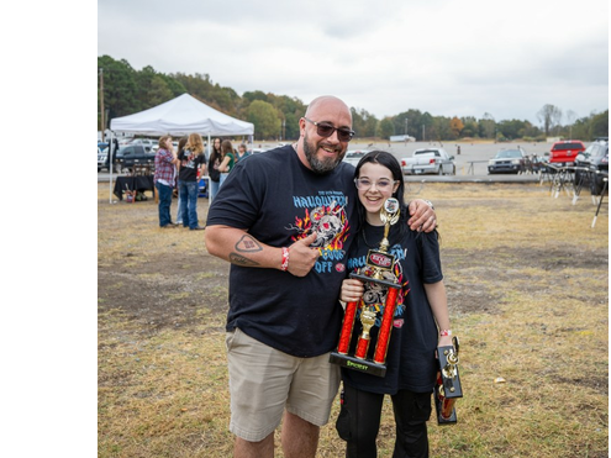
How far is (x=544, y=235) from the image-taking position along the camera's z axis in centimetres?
1100

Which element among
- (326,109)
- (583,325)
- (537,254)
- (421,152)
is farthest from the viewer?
(421,152)

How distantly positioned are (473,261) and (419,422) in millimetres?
6500

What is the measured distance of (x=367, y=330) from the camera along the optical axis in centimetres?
244

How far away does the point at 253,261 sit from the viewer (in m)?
2.38

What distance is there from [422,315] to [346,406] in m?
0.50

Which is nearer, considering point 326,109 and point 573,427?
point 326,109

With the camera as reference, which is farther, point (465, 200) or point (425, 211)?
point (465, 200)

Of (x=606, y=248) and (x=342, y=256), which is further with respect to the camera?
(x=606, y=248)

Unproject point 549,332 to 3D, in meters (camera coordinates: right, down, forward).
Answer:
(2.20, 0.93, 5.35)

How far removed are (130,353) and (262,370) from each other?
3.03 m

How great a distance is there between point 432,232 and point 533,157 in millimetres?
35118

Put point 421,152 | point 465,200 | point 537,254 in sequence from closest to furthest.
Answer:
point 537,254 < point 465,200 < point 421,152

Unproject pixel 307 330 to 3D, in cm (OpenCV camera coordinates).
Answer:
(1, 41, 247)

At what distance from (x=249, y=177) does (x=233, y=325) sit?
2.03 feet

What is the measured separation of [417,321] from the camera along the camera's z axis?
8.37 ft

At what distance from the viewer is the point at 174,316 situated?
249 inches

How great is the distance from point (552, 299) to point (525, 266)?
74.6 inches

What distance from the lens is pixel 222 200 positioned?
7.91 ft

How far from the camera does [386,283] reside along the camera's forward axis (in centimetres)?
238

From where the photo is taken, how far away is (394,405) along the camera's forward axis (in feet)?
8.68

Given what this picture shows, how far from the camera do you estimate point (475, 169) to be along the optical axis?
3978 cm

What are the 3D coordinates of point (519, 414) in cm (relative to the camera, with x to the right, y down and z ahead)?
(135, 118, 378)
